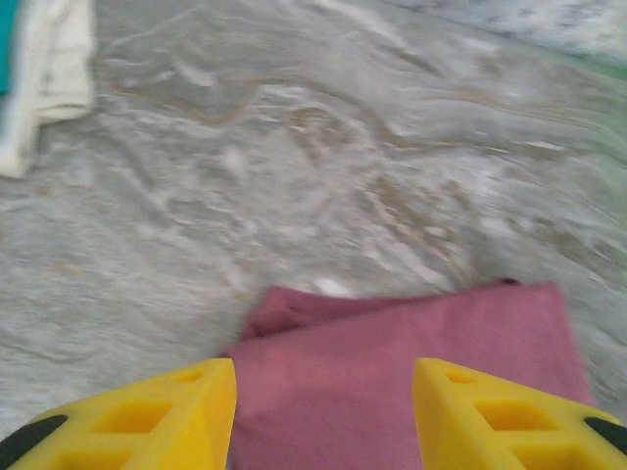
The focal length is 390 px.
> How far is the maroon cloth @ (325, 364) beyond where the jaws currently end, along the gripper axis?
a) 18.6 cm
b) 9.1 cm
b
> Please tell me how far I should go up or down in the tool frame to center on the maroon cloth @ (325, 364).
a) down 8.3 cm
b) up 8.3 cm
a
